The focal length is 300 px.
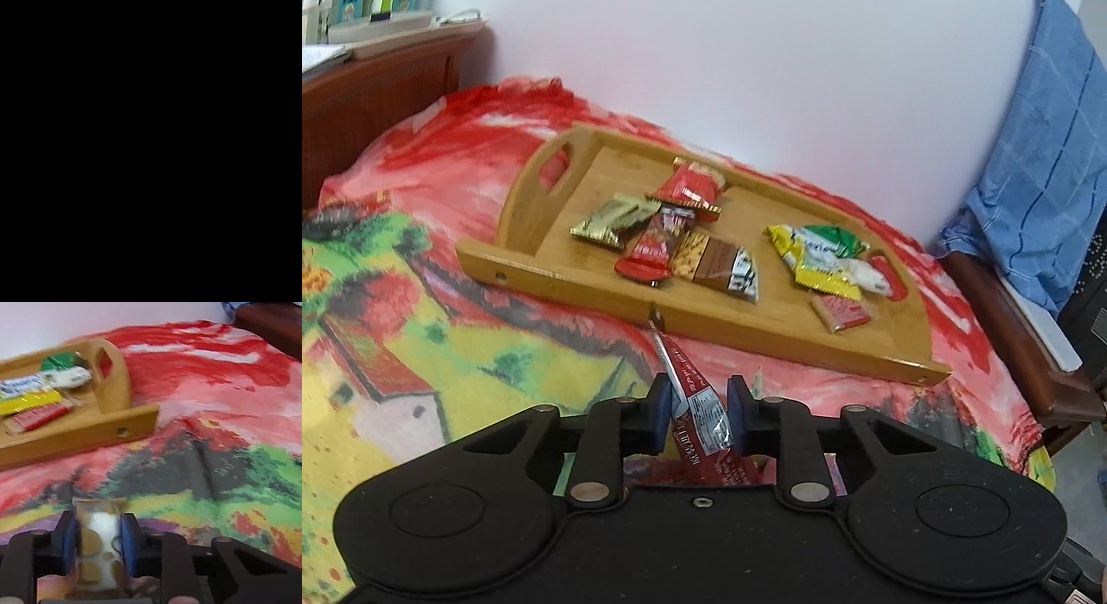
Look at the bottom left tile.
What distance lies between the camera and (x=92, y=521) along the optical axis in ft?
0.44

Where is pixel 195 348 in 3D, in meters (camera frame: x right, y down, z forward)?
(0.071, -0.157, 0.437)

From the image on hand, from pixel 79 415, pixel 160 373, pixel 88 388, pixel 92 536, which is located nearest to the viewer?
pixel 92 536

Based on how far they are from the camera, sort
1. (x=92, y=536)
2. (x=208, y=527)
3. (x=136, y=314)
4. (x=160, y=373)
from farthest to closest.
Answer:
1. (x=136, y=314)
2. (x=160, y=373)
3. (x=208, y=527)
4. (x=92, y=536)

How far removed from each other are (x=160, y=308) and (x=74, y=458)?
0.51 meters

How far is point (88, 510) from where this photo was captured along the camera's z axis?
13.7cm

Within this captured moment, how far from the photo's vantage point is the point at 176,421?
0.850 ft

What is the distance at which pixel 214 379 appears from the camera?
0.33m

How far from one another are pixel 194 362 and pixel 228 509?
0.812 feet

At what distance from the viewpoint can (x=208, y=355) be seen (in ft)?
1.32

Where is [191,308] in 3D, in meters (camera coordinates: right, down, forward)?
(0.102, -0.325, 0.625)

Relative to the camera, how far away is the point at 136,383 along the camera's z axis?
1.104ft

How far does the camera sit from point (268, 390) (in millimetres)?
311

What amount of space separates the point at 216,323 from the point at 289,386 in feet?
1.08

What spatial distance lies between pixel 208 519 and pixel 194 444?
7.1cm

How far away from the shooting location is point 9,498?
0.655 feet

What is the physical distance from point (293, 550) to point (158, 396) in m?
0.20

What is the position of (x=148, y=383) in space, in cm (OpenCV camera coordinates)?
(-0.2, -7.8, 33.4)

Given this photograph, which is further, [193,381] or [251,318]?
[251,318]

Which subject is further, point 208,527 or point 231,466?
point 231,466

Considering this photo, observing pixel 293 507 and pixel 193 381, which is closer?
pixel 293 507

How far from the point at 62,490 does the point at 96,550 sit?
9.0 cm

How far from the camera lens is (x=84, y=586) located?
0.12 meters
